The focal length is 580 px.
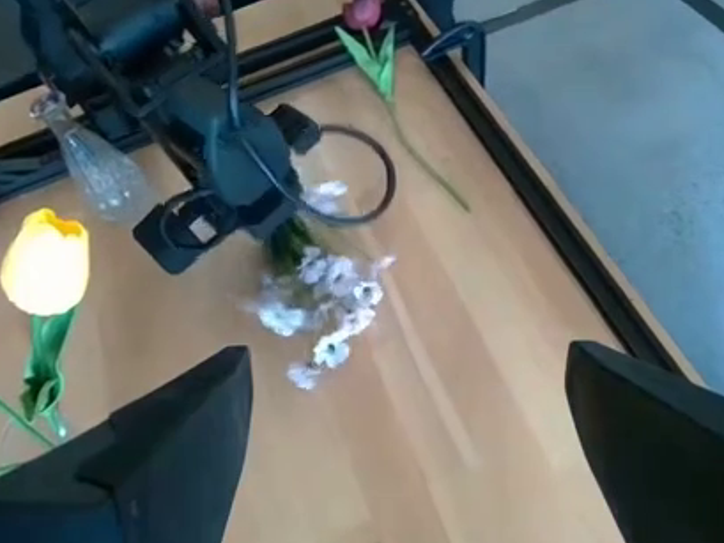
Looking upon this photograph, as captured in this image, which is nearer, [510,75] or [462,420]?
[462,420]

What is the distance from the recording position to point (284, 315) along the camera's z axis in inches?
21.13

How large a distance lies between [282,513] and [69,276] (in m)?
0.285

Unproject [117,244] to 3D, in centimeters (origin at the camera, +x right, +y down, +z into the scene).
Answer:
(-26.3, -2.9, 61.4)

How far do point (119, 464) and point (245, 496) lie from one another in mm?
432

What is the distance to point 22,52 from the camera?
2169 mm

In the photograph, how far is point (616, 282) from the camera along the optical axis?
1.619ft

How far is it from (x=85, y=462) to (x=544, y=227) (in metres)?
0.518

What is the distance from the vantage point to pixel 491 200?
1.862 feet

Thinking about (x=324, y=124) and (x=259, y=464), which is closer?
(x=259, y=464)

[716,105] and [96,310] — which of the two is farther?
[716,105]

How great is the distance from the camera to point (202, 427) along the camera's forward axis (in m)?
0.080

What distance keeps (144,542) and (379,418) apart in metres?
0.421

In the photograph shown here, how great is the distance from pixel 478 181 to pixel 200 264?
0.959ft

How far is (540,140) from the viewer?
1.658 meters

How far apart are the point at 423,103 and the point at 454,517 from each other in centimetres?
43.2

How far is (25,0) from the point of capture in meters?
0.510

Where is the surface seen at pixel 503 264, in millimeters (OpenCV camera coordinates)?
(128, -6, 529)

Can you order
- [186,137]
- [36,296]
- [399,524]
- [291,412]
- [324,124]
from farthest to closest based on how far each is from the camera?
[324,124] → [291,412] → [399,524] → [186,137] → [36,296]

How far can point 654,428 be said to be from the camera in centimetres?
8.1

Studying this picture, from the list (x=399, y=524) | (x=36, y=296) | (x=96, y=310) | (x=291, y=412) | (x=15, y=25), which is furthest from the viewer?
(x=15, y=25)

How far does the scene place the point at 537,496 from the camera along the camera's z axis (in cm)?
42.6

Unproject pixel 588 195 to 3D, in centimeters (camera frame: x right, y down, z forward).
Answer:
(59.7, -20.1, 154.0)
